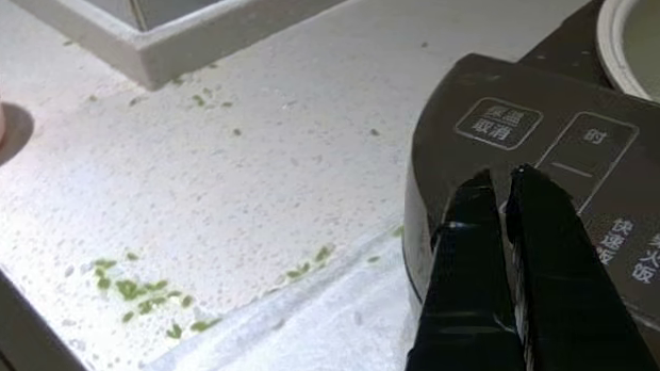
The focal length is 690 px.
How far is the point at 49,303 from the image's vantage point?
0.444 m

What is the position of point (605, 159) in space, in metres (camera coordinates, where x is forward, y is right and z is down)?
(0.175, 0.074, -0.007)

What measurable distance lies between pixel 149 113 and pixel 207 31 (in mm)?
92

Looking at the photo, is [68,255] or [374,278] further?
[68,255]

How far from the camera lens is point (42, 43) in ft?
2.322

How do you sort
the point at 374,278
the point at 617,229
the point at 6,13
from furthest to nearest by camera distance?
1. the point at 6,13
2. the point at 374,278
3. the point at 617,229

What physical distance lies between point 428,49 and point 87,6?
0.303 m

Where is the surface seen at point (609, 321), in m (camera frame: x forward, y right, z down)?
(0.088, 0.038, 0.019)

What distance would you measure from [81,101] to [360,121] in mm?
239

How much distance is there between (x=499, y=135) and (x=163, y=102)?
453 mm

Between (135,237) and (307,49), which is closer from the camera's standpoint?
(135,237)

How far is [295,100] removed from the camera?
1.899ft

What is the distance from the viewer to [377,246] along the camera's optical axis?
16.65 inches

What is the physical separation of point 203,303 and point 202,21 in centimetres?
29.3

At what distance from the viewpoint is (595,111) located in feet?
0.617

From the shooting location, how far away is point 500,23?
642 mm

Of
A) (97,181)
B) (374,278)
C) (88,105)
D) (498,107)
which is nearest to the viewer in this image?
(498,107)

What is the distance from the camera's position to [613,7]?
0.938ft

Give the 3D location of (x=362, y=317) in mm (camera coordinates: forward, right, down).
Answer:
(385, 19, 74)

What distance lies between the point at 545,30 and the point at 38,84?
0.451m

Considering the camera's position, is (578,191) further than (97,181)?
No

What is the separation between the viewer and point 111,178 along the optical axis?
1.743 feet

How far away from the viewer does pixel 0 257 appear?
483 millimetres
